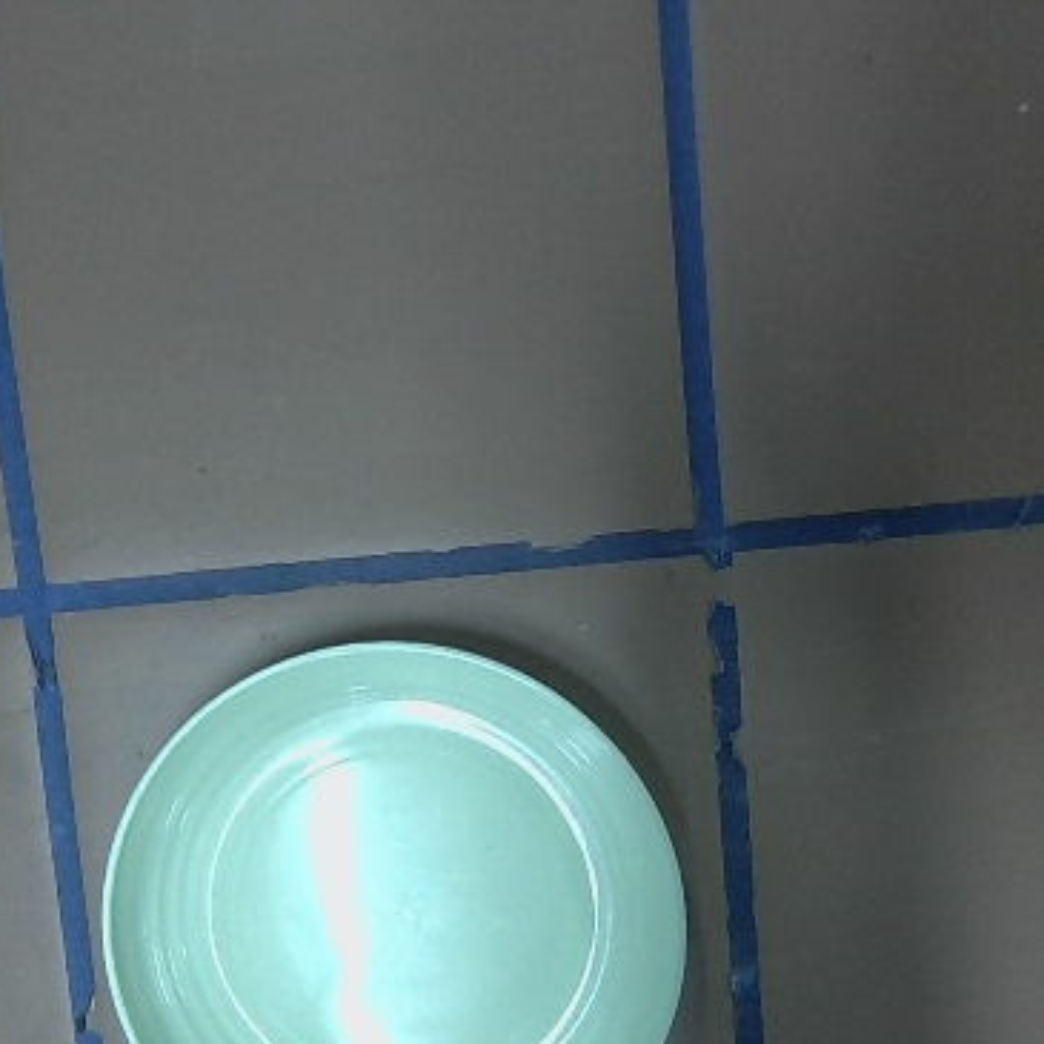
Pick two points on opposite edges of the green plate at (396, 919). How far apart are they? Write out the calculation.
Physical size ≈ 20.9 cm
Opposite edges: (104, 926), (685, 926)
Size in pixels = 685 − 104 = 581 px
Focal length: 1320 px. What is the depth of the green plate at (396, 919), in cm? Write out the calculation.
Depth = focal length × physical size ÷ size in pixels = 1320 × 20.9 ÷ 581 = 47.5 cm
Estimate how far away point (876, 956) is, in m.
0.48
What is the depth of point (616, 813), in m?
0.47
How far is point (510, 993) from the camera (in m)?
0.48
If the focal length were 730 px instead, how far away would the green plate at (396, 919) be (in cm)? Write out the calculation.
Depth = focal length × physical size ÷ size in pixels = 730 × 20.9 ÷ 581 = 26.3 cm
